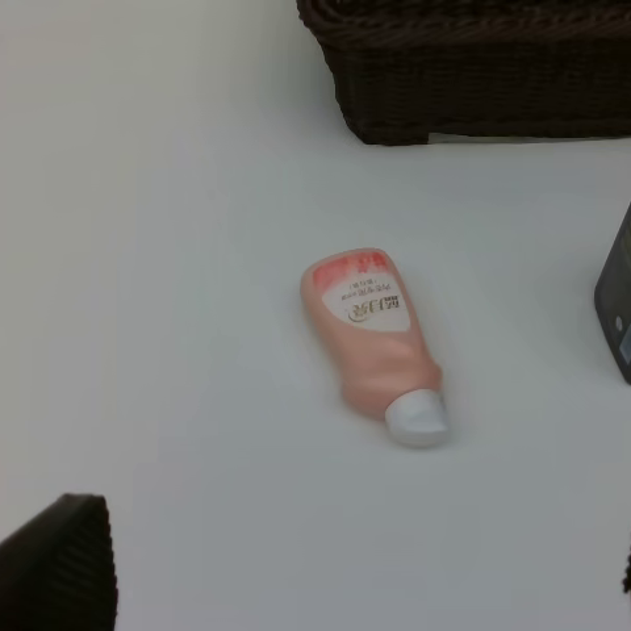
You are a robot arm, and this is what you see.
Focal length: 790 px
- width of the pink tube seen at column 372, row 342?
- Roughly 4.8 centimetres.
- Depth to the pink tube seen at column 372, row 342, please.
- Depth: 40.0 centimetres.
